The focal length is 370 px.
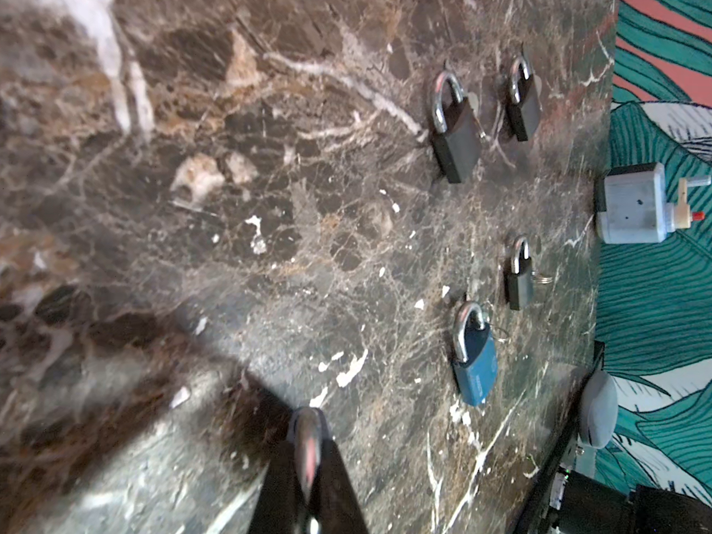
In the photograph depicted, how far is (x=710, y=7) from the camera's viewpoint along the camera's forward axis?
52.0cm

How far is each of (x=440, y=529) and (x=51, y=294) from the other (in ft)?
0.886

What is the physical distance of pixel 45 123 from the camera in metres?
0.069

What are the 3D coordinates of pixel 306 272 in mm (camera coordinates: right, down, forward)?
(-20, 2, 136)

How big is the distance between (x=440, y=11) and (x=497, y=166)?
4.29 inches

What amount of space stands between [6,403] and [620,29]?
2.493 feet

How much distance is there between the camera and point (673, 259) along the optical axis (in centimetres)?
60.8

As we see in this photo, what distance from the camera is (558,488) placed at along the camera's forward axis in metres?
0.445

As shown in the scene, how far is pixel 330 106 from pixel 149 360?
10.2 centimetres

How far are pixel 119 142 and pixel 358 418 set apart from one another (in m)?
0.142

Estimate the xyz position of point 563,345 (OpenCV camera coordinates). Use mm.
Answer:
(235, 84, 471)

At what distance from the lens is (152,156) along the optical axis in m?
0.088

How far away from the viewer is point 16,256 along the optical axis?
0.068 metres

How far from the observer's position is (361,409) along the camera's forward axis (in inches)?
6.84

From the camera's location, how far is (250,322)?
118mm

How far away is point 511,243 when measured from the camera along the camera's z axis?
30.3 centimetres

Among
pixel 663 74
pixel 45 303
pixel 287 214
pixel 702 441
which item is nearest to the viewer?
pixel 45 303

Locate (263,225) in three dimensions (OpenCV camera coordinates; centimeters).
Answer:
(-3.1, -1.3, 11.8)

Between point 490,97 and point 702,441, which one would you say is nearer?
point 490,97

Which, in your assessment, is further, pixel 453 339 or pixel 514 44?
pixel 514 44

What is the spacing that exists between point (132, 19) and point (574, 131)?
434 millimetres

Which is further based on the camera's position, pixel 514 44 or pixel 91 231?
pixel 514 44

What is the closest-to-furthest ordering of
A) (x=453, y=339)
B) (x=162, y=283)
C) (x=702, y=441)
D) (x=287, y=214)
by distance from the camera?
(x=162, y=283) < (x=287, y=214) < (x=453, y=339) < (x=702, y=441)
